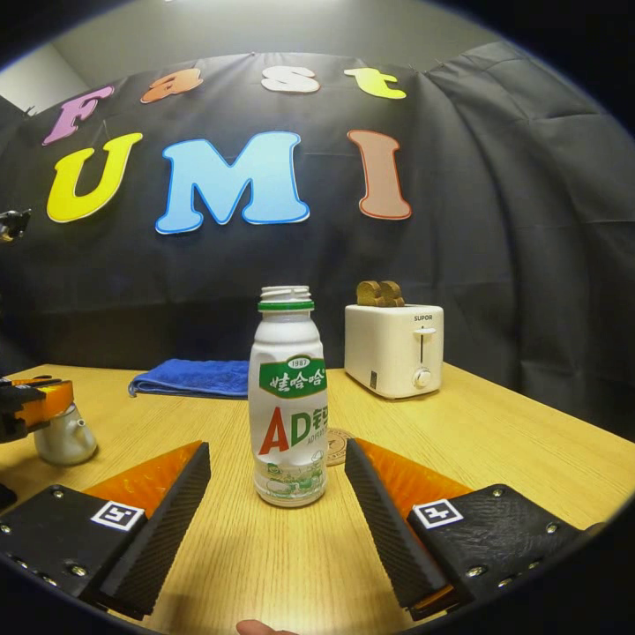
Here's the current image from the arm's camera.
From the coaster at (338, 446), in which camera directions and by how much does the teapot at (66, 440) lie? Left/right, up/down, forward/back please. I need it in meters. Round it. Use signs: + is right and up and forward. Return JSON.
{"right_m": -0.30, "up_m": 0.02, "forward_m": -0.08}

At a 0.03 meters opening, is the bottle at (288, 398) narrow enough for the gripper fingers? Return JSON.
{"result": false}

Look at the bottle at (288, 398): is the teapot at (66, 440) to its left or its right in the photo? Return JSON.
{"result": "left"}

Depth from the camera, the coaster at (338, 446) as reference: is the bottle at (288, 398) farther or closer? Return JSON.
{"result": "closer"}

